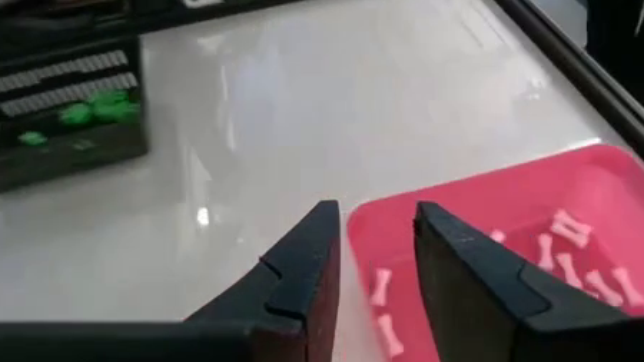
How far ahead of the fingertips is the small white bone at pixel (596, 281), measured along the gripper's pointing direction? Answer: Roughly 15.2 centimetres.
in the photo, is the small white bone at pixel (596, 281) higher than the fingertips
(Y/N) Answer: N.
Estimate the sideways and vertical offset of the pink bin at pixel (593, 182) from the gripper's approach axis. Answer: Right: 15.5 centimetres; down: 7.4 centimetres.
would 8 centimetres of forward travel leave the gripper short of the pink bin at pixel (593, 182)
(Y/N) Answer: Y.
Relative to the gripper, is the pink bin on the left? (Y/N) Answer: N.
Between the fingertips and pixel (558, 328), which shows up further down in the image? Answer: Pixel (558, 328).
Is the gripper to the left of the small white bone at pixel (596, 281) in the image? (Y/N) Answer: Y.
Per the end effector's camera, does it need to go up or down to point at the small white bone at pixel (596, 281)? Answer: Down.
